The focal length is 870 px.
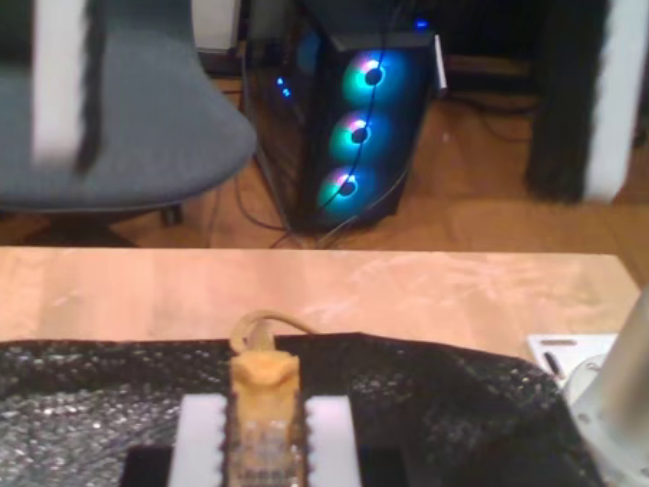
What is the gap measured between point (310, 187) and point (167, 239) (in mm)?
349

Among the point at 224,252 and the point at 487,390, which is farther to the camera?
the point at 224,252

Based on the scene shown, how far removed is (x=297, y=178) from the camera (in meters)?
2.029

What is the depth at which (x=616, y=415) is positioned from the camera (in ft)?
2.057

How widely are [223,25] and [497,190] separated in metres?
0.912

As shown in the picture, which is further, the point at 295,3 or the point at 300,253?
the point at 295,3

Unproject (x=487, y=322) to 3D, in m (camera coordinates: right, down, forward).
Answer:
(0.135, 0.065, 0.736)

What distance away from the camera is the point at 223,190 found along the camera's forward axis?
2.146 m

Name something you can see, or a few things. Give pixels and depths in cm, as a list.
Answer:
- lit computer tower (359,128): 194.4 cm
- office chair (154,125): 137.8 cm

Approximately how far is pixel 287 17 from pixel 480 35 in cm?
95.7

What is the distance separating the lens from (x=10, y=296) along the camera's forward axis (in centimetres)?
66.5

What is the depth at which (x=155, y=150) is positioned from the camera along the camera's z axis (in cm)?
132.9

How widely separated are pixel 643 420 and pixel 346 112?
1363 mm

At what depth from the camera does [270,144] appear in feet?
7.283

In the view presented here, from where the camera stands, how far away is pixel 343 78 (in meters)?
1.838

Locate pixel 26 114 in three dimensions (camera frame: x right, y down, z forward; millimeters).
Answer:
(-460, -200, 1334)

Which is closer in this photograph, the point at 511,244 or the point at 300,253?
the point at 300,253

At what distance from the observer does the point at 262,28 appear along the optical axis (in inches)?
87.94
